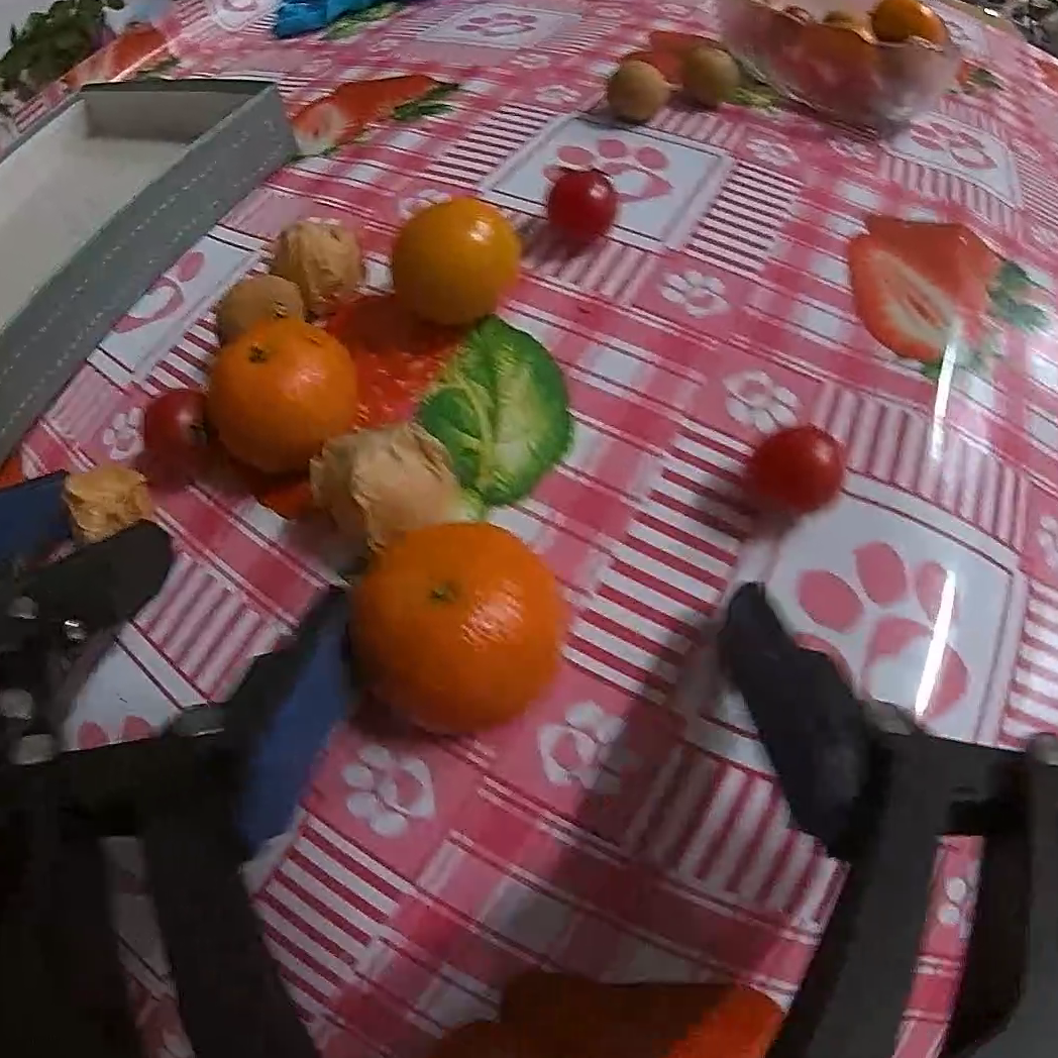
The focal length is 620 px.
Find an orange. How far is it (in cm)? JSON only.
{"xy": [456, 614], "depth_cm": 9.6}
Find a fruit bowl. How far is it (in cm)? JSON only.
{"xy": [866, 81], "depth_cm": 20.7}
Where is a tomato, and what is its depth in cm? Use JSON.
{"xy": [794, 472], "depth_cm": 12.2}
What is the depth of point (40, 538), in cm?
12.7
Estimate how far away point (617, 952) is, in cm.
8.7
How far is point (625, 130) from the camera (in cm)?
22.6
